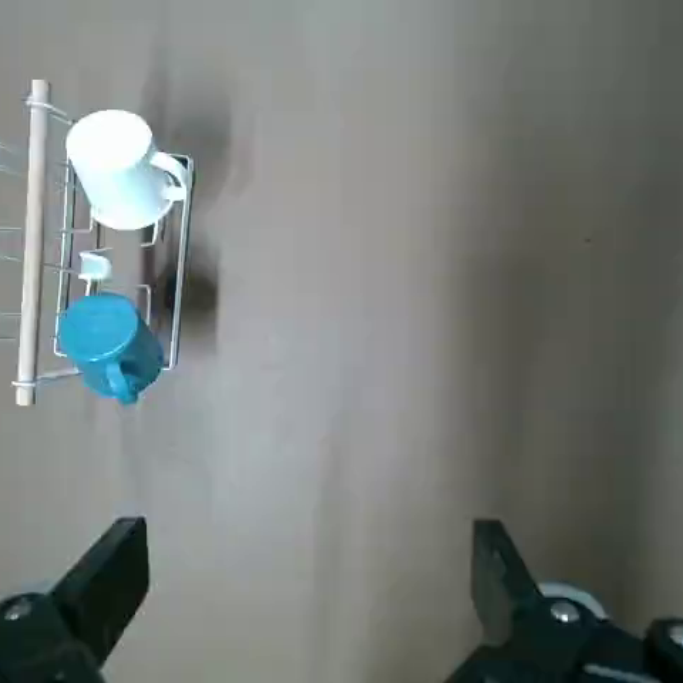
(1) Tell me if the white cup at <133, 184> would slide into a 0.03 metres opening without touching the sides.
Solution: no
(2) how long the blue cup at <104, 335> in real life
Measure in meters.
Solution: 0.093 metres
(3) What's the actual width across the blue cup at <104, 335>? Measure in meters.
Solution: 0.063 metres
(4) What's the camera depth reading for the white cup at <133, 184>? Measure in meters.
Solution: 0.438 metres
